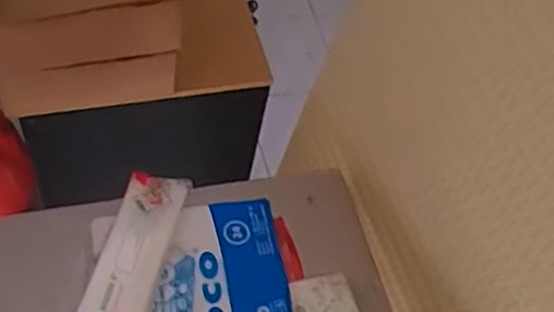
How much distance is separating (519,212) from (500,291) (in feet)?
0.288

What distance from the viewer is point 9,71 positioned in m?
0.820

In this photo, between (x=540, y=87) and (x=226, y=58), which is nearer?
(x=540, y=87)

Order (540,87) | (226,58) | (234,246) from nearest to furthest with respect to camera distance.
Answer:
1. (540,87)
2. (234,246)
3. (226,58)

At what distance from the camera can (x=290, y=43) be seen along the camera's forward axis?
2.210m

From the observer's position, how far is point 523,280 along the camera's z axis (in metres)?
0.654

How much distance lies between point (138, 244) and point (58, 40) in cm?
28.9

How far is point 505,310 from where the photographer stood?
67.7 cm

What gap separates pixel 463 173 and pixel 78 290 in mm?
436

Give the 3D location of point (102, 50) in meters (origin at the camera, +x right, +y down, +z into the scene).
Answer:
(-0.233, -0.141, 0.865)

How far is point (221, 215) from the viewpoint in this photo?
80.3 centimetres

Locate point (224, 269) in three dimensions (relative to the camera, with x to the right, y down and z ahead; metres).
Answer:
(-0.062, 0.131, 0.768)

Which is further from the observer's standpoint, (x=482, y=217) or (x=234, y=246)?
(x=234, y=246)

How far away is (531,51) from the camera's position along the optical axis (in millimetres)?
602

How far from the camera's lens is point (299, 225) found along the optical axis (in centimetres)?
86.7

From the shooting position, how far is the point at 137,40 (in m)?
0.872

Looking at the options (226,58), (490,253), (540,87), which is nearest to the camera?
(540,87)

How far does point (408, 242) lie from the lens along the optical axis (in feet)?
2.768

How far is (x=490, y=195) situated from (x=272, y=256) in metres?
0.250

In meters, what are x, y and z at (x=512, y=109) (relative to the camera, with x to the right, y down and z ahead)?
(0.205, -0.041, 0.633)

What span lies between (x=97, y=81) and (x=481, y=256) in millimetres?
535

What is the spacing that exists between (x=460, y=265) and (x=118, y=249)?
0.369 metres

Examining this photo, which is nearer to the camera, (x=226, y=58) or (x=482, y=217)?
(x=482, y=217)
